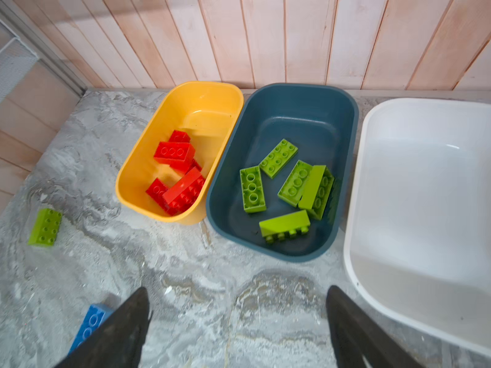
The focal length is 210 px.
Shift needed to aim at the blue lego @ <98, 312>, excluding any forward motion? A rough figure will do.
To face the blue lego @ <98, 312> head-on, the hand should translate 21cm to the left and 21cm down.
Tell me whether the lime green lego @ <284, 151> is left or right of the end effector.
The lateral correction needed for the lime green lego @ <284, 151> is to the right.
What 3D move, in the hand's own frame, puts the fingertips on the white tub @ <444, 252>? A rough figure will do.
In the end effector's own frame, reaching the white tub @ <444, 252> takes a move of 24cm to the right, 9cm down and 12cm forward.
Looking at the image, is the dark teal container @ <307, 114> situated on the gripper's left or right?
The lateral correction needed for the dark teal container is to the right.
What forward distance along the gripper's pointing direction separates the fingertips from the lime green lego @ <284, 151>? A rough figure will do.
Moving straight along its axis, the tool tip reaches the level of the lime green lego @ <284, 151> after 27cm.
